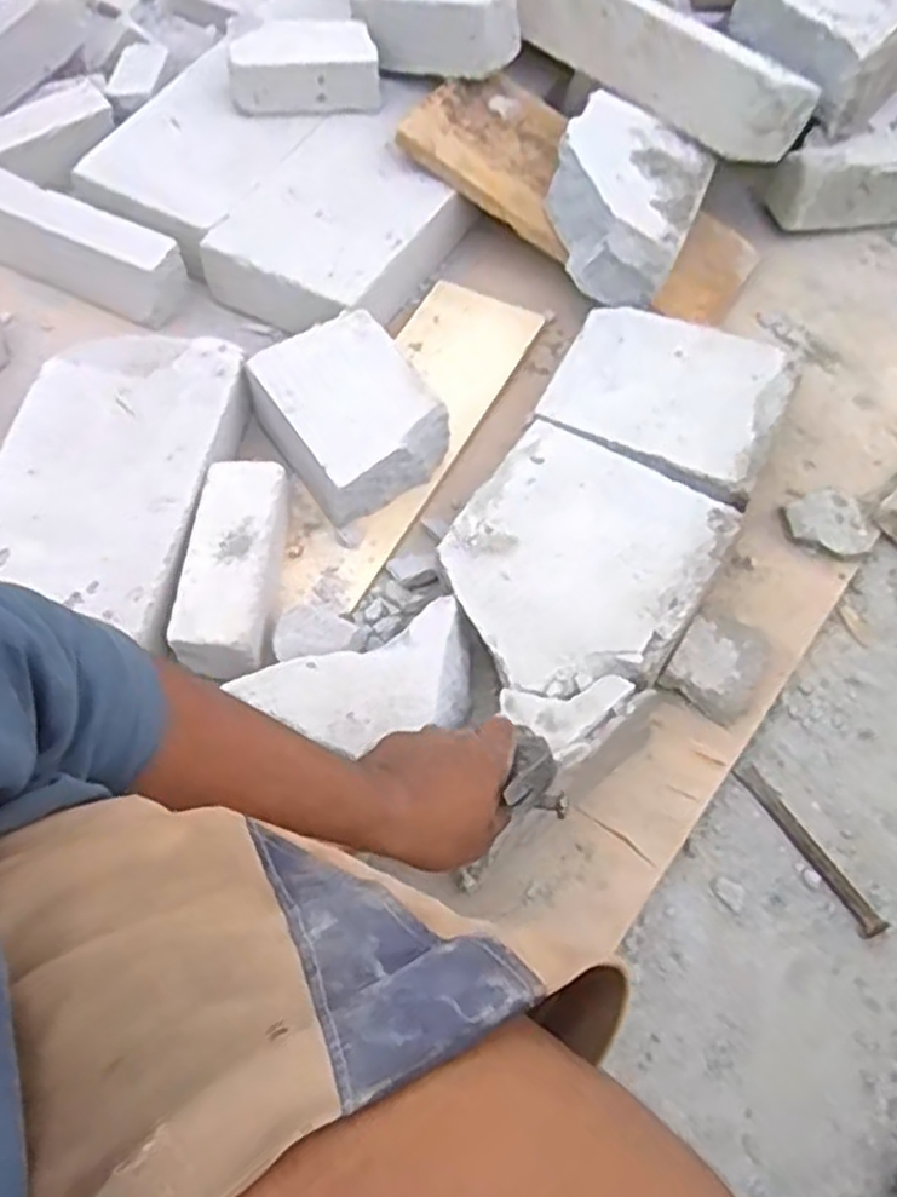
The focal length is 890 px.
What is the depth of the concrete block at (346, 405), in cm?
88.0
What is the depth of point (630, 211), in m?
0.906
